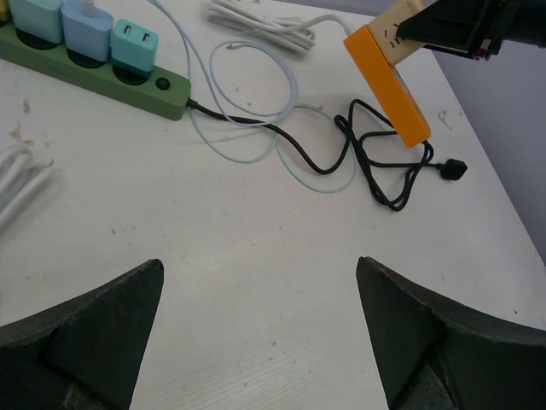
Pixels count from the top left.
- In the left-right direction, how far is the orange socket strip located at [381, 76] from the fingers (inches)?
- Approximately 5.1 in to the right.
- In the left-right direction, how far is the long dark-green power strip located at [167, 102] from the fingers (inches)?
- Approximately 4.6 in to the left.
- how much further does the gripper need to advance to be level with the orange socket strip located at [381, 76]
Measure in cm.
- 28.9 cm or so.
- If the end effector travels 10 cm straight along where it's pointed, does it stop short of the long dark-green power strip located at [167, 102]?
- Yes
